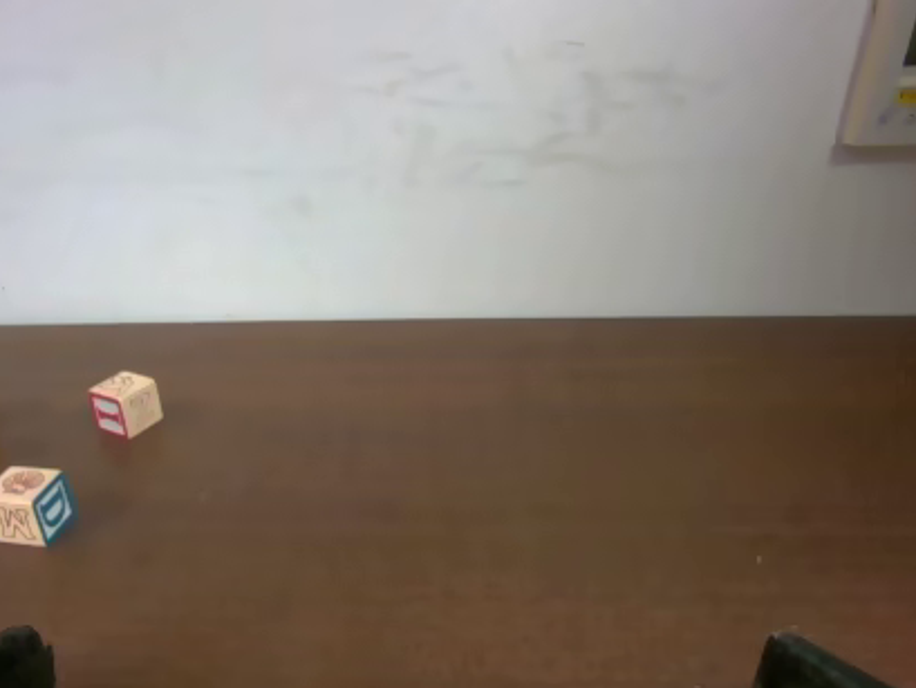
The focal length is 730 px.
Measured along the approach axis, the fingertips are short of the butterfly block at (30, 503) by 24 centimeters.
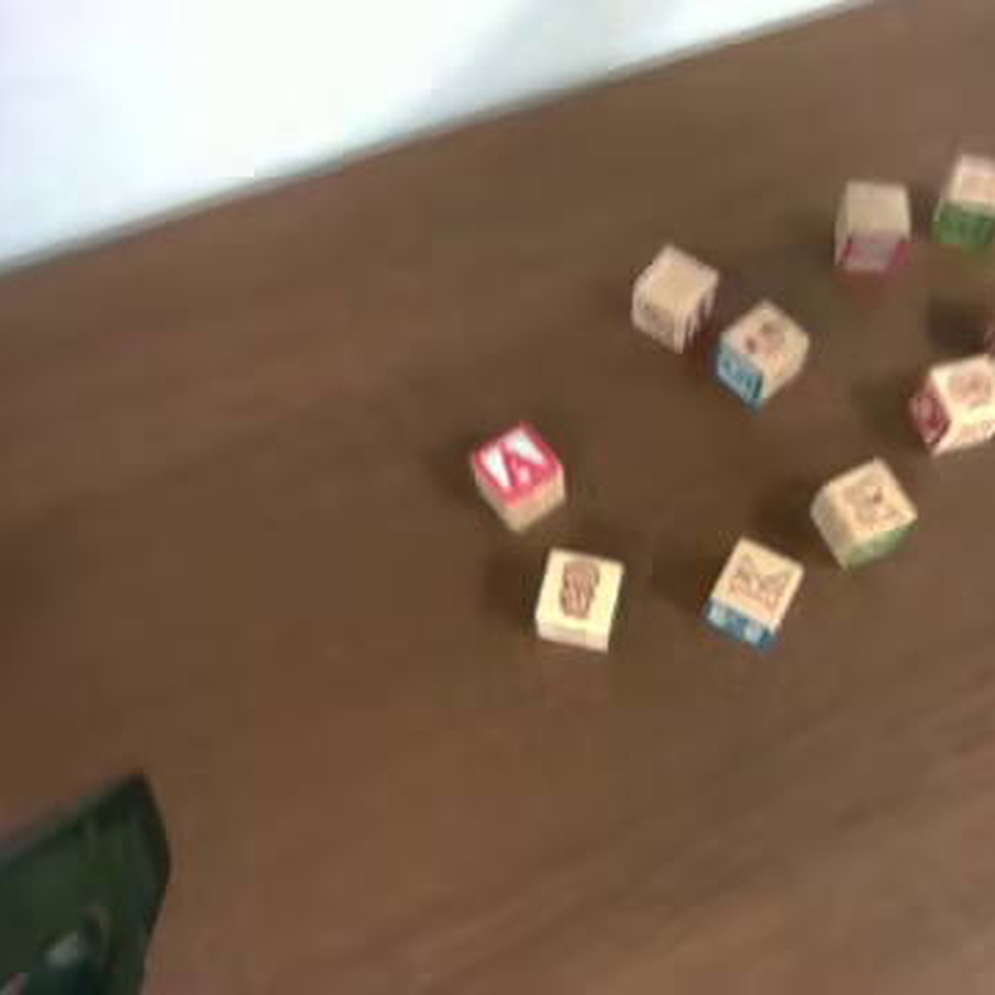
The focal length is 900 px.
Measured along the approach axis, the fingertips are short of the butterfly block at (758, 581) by 25 centimeters.
